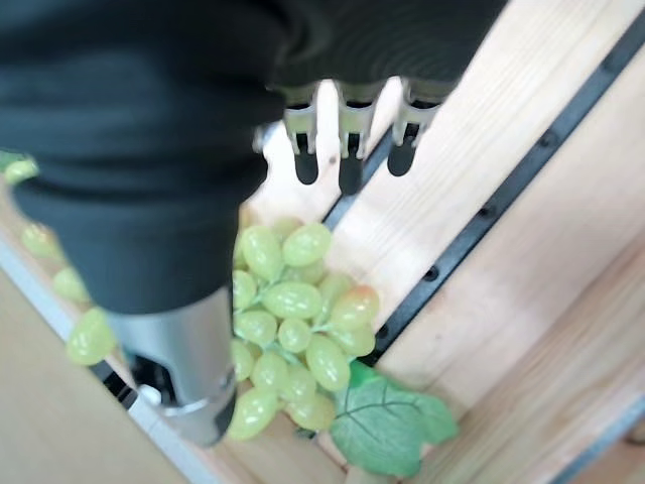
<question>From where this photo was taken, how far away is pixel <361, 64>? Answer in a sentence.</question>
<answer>The depth is 67 mm.</answer>
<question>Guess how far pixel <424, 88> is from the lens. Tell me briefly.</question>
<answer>Around 93 mm.</answer>
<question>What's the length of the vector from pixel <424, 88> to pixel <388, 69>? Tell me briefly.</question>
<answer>Roughly 29 mm.</answer>
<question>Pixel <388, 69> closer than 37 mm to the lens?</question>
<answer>No</answer>
